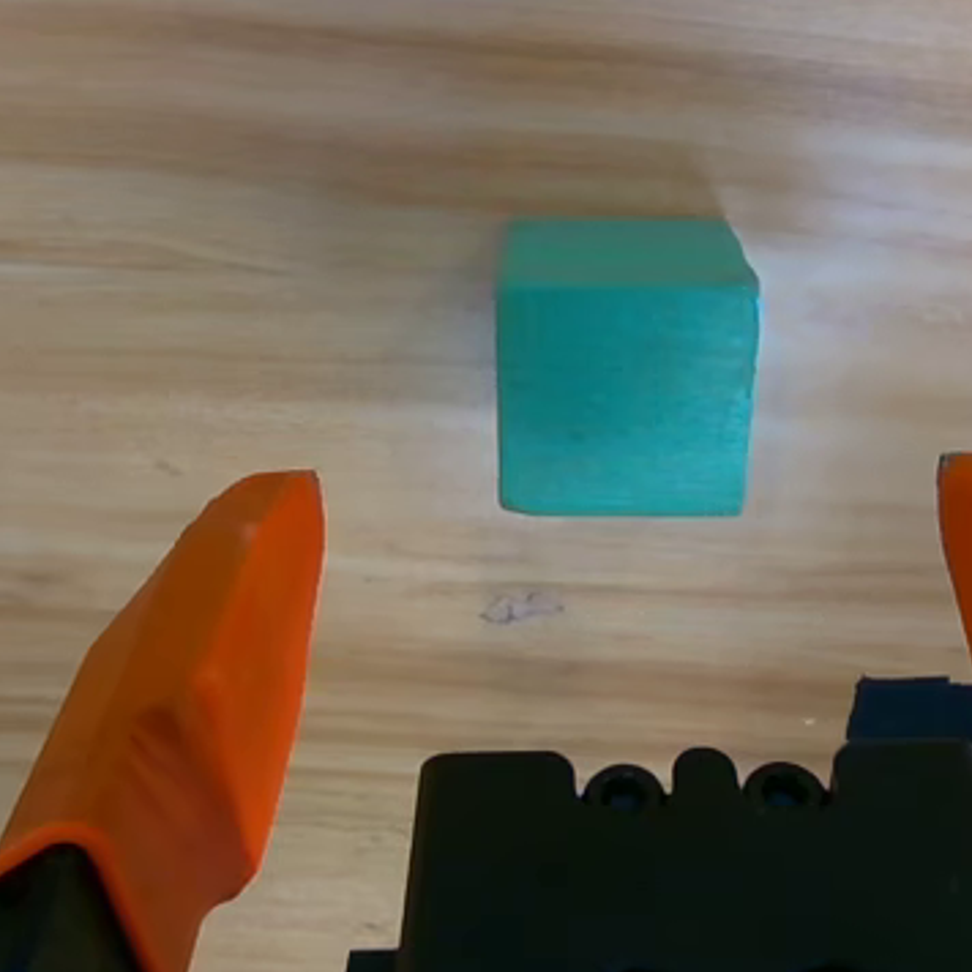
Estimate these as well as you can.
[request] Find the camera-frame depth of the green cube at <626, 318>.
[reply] ~16.2cm
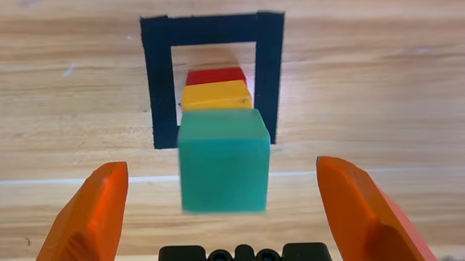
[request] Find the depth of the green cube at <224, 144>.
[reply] ~13.9cm
